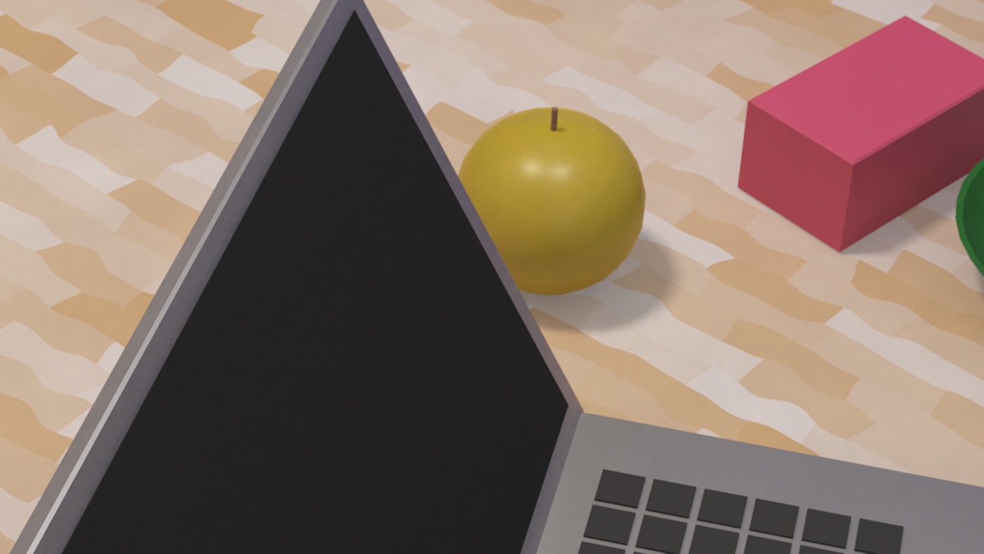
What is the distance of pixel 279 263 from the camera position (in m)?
0.701

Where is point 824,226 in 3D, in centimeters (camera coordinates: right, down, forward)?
(14.0, -2.1, 97.2)

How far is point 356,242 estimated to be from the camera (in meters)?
0.746

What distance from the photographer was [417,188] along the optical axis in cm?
79.2

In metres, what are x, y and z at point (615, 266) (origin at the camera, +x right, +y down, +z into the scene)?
(0.050, -0.004, 0.927)

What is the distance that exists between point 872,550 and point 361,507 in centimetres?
20.8

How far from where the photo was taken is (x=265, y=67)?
42.04 inches

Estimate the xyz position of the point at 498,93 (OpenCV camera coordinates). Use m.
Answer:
(0.003, -0.084, 1.057)

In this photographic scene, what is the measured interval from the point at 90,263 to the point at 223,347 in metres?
0.304

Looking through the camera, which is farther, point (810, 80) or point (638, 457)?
point (810, 80)

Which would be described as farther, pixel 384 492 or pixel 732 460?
pixel 732 460

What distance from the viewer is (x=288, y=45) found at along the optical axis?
3.550 ft

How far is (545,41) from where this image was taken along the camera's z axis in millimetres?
1090

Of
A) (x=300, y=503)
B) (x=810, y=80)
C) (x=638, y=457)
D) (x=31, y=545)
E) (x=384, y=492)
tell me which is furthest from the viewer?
(x=810, y=80)

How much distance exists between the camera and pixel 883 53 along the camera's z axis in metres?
1.005

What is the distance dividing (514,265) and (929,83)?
20.9 cm

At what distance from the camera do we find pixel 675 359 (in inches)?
36.16

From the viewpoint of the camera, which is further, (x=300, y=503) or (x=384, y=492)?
(x=384, y=492)

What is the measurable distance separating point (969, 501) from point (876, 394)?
7.5cm

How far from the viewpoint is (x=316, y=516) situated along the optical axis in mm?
692

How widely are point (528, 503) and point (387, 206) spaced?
125mm

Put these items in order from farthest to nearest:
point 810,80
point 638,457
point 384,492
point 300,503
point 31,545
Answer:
point 810,80
point 638,457
point 384,492
point 300,503
point 31,545

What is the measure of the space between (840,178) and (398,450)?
0.288 meters
